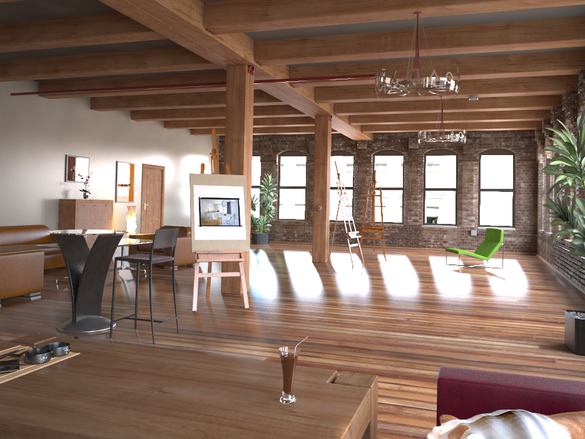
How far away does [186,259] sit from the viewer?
10.3 m

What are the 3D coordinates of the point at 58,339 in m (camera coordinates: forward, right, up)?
(2.73, -1.14, -0.58)

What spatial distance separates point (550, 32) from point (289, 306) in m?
4.34

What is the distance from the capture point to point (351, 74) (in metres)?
8.37

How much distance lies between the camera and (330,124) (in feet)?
38.4

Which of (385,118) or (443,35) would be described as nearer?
(443,35)

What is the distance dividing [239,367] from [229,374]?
0.11 m

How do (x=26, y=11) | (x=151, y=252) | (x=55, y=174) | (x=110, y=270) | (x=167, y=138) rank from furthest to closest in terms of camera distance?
(x=167, y=138) > (x=55, y=174) > (x=110, y=270) > (x=26, y=11) > (x=151, y=252)

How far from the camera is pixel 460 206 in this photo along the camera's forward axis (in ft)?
50.5

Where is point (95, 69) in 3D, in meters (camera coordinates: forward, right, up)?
(8.09, -2.92, 2.23)

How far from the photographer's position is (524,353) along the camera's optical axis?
4817mm

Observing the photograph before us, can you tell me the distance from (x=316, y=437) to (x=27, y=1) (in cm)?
604

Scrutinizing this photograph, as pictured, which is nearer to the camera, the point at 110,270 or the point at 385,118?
the point at 110,270

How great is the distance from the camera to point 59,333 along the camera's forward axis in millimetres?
5105

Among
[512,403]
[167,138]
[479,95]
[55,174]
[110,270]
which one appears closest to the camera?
[512,403]

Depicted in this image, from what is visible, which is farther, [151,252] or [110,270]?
[110,270]

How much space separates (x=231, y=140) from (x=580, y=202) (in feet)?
14.0

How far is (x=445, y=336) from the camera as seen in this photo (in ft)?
17.5

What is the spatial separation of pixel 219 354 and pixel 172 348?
0.44 m

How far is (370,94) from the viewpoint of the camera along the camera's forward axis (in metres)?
9.76

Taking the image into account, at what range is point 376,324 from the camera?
5816 mm

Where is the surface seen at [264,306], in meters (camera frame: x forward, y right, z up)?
(6.67, -0.33, -1.03)

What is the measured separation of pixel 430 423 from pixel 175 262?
7.41 metres
